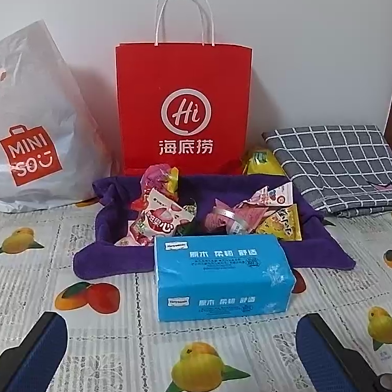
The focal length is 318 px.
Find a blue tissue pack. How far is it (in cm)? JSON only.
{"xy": [221, 277], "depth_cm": 33.0}
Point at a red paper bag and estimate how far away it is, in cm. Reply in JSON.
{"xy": [184, 110], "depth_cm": 50.6}
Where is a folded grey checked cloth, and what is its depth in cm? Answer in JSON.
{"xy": [342, 166], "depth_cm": 61.0}
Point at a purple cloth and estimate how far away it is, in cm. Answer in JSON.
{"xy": [110, 256], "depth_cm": 39.9}
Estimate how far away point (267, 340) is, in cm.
33.0
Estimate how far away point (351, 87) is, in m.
0.62
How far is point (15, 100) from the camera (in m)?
0.40
